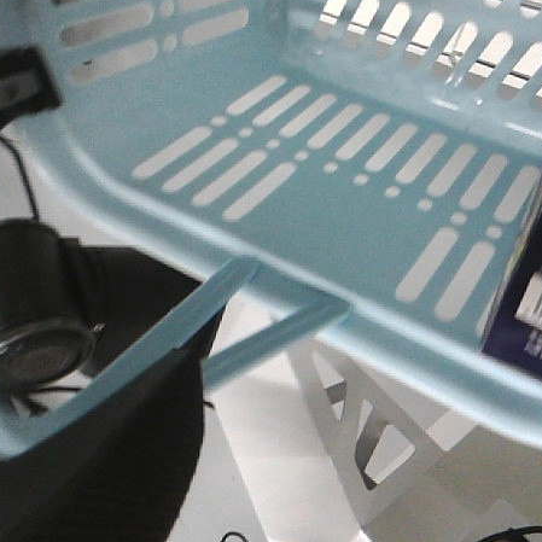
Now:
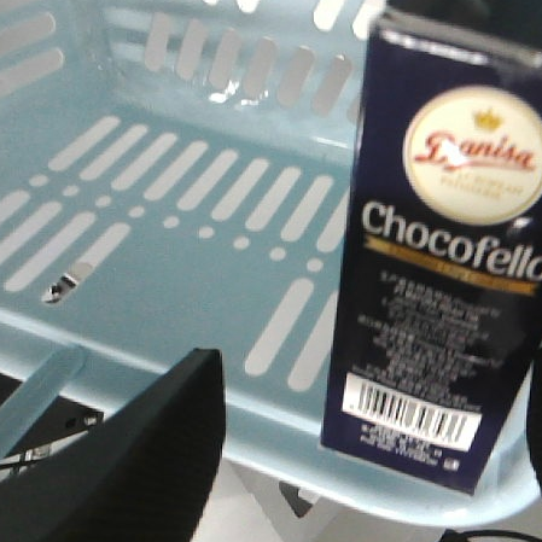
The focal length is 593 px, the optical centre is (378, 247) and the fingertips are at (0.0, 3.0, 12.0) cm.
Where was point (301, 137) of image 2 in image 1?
[447, 108]
